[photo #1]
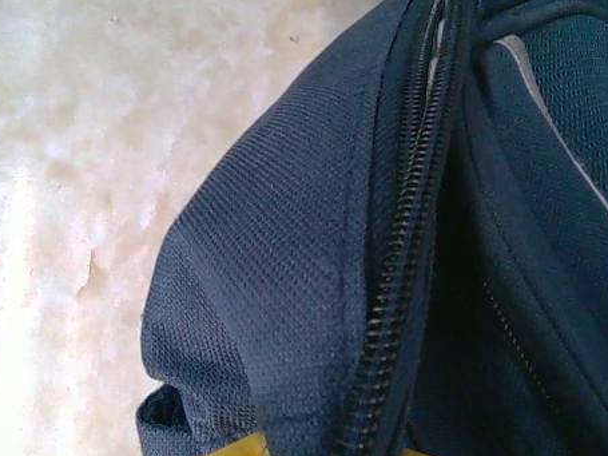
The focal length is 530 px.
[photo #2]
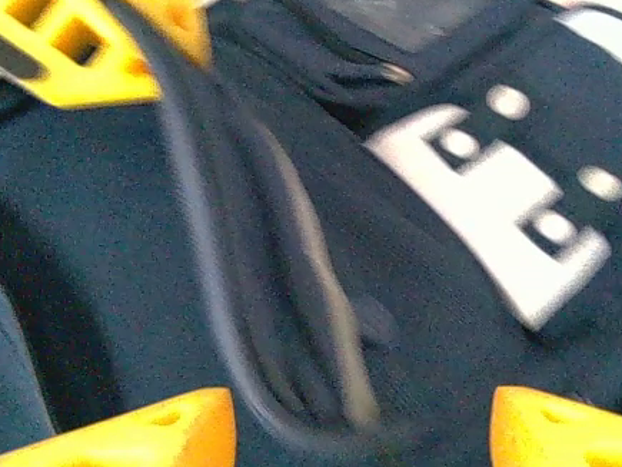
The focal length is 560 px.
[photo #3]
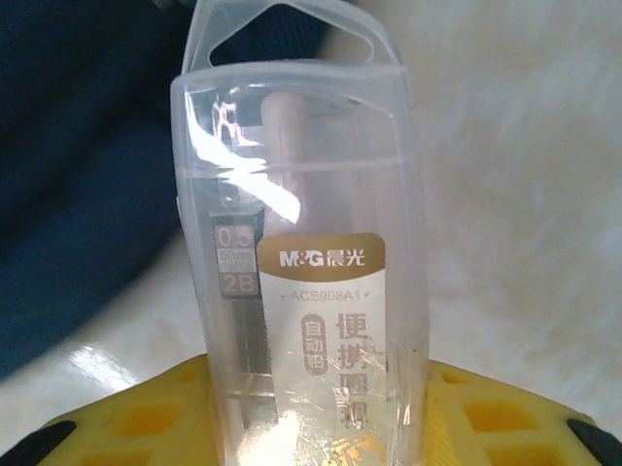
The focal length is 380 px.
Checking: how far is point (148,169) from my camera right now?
Estimated at 5.9 in.
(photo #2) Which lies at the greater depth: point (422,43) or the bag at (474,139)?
Point (422,43) is farther.
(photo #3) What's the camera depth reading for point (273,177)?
2.7 in or so.
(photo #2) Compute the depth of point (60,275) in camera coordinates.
8.9 in from the camera.
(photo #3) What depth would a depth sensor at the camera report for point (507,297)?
It's roughly 8.4 in from the lens.
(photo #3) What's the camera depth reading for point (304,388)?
Its depth is about 2.7 in.
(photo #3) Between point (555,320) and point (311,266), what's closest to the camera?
Point (311,266) is nearer.
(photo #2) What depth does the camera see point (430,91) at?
Approximately 11.2 in.
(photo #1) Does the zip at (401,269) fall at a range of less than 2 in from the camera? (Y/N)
N
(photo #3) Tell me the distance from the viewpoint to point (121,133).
Roughly 5.7 in from the viewpoint.
